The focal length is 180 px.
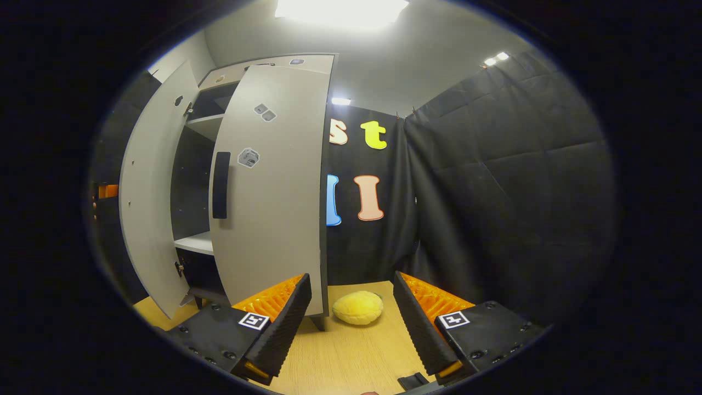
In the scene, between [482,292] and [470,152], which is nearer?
[482,292]

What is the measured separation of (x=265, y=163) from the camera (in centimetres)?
35.5

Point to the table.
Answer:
[339, 362]

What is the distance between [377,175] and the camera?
3.671 feet

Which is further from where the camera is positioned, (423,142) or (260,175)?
(423,142)

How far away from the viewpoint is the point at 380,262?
1050 millimetres

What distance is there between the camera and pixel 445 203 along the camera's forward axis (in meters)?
0.86

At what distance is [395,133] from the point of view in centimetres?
124.5

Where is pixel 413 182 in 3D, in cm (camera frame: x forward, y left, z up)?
(112.9, -42.1, 14.5)

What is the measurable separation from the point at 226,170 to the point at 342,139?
87.6 cm

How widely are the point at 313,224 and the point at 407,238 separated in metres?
0.84

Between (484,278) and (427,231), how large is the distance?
1.586 ft

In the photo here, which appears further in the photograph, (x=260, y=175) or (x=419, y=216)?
(x=419, y=216)

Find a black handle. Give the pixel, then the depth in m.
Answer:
[221,186], 0.305 m

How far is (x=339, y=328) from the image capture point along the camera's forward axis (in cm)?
44.1

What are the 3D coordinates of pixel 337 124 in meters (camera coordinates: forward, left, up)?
(1.066, 0.094, 0.578)

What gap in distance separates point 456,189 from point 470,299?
0.65 meters

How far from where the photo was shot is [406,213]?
43.12 inches

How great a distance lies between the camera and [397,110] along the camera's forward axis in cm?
148.4
